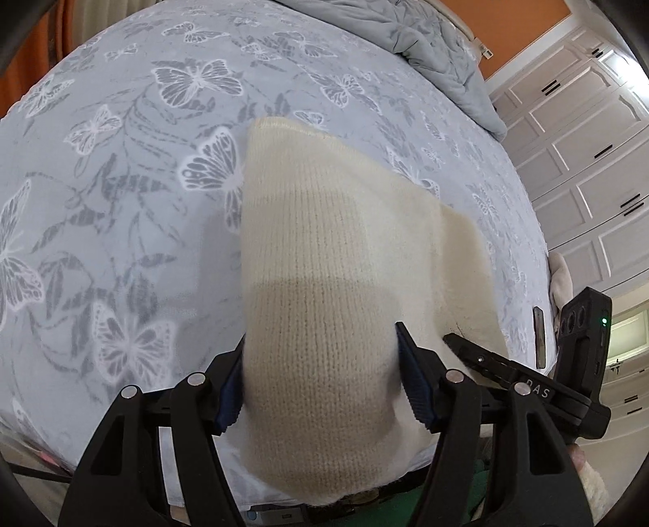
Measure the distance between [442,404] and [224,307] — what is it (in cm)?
14.9

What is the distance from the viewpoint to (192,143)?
193 mm

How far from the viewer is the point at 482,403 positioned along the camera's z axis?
6.2cm

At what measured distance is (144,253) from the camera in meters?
0.148

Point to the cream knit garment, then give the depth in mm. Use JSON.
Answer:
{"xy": [325, 260], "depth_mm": 109}

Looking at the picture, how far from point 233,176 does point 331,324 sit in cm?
17.1

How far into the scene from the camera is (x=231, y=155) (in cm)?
21.0

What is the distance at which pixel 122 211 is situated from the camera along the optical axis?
0.146 m

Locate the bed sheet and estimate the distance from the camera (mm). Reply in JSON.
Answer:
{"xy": [122, 203], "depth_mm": 147}

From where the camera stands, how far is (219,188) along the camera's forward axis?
0.194 m

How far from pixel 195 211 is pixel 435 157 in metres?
0.443

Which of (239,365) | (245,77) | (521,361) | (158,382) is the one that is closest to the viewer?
(239,365)

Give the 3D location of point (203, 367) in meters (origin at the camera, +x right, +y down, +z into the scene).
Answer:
(-0.082, 0.070, 0.145)

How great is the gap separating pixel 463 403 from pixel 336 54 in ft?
2.181

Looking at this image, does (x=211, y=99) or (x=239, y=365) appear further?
(x=211, y=99)

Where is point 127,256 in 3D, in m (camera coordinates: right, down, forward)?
(-0.143, -0.005, 0.140)

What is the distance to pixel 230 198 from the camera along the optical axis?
19.6 centimetres

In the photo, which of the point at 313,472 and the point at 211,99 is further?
the point at 211,99

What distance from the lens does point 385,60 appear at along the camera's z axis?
614 millimetres

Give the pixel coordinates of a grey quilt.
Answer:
(438, 49)
